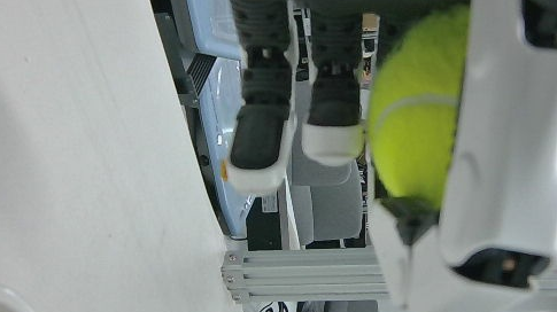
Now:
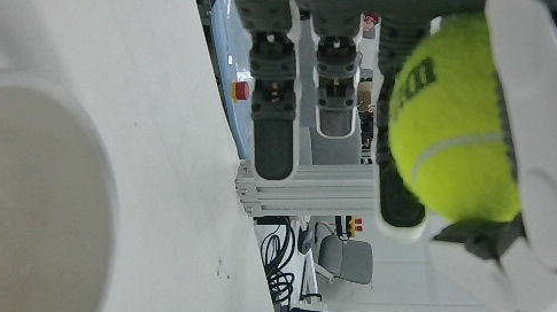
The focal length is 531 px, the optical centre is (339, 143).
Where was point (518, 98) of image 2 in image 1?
moved
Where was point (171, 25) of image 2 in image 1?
[151, 127]
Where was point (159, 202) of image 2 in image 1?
[135, 309]
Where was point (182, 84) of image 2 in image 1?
[162, 182]
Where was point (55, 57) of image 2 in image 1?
[22, 188]
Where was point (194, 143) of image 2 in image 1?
[176, 240]
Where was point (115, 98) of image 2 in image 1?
[87, 213]
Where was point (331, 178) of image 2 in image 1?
[318, 264]
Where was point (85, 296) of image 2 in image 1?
out of view
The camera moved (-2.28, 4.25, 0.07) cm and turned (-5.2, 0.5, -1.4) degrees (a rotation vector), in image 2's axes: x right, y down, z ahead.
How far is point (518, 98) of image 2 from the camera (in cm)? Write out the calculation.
In image 1: it moved, so can't triangulate
Depth by eye ≈ 8.4 cm
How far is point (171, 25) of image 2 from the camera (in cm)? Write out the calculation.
In image 1: (151, 127)
Lens distortion: small
Without the rotation = (151, 127) rotated by (5.2, -0.5, 1.4) degrees = (145, 74)
Shift in y = 74 - 25 = 49 px
Pixels from centre = 74 - 143 = -69 px
Depth = (focal length * move down - pixels from centre * move ahead) / shift = (531 * 4.25 - (-69) * 0.07) / 49 = (2256.75 - (-4.83)) / 49 = 2261.58 / 49 = 46.2 cm
